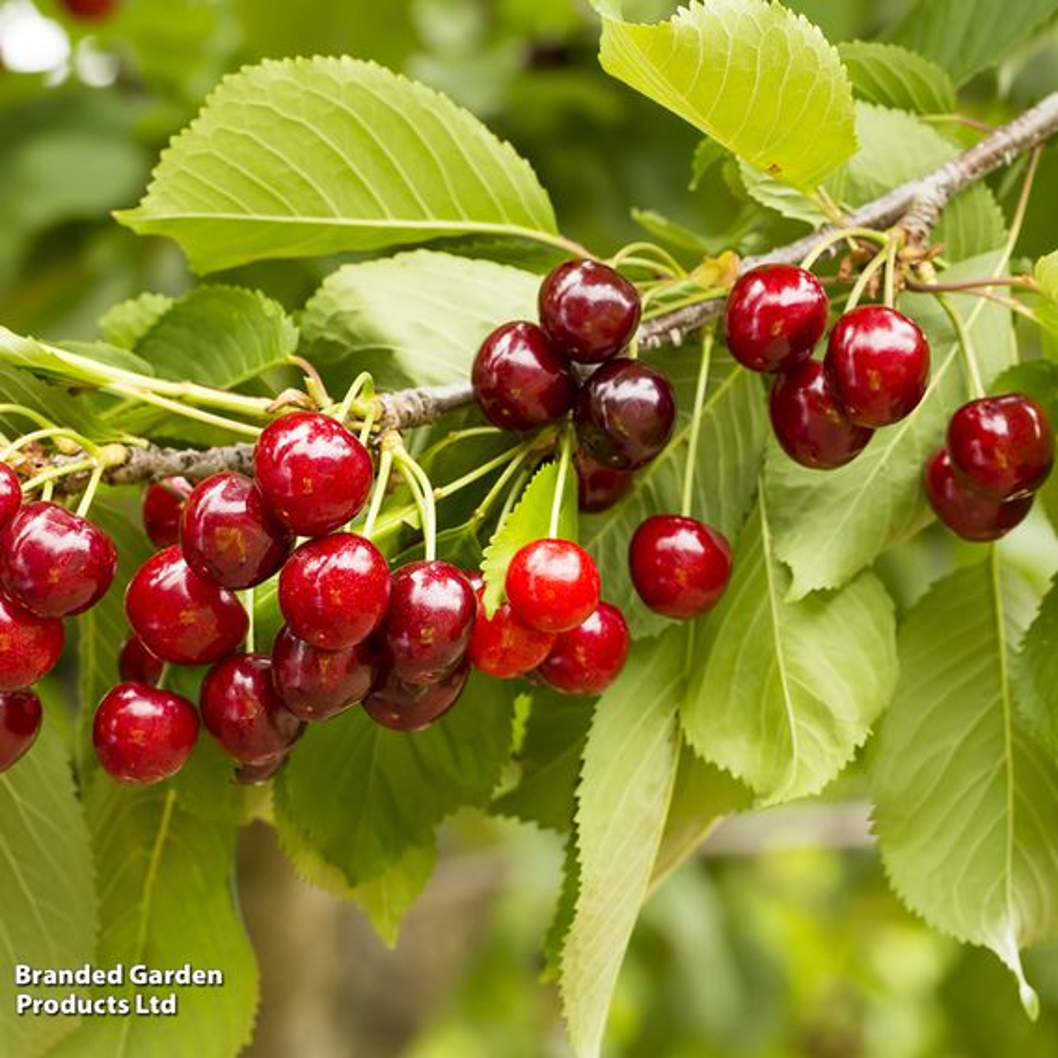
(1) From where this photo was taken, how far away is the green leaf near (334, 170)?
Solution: 0.462 m from the camera.
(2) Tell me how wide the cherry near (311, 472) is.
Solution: Roughly 0.022 m.
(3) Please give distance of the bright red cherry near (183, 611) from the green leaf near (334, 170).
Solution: Close to 0.123 m.
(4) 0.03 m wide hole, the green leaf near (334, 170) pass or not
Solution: No
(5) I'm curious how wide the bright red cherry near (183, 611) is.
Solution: Just about 0.024 m.
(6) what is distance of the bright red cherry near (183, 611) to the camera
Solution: It's about 0.390 m away.
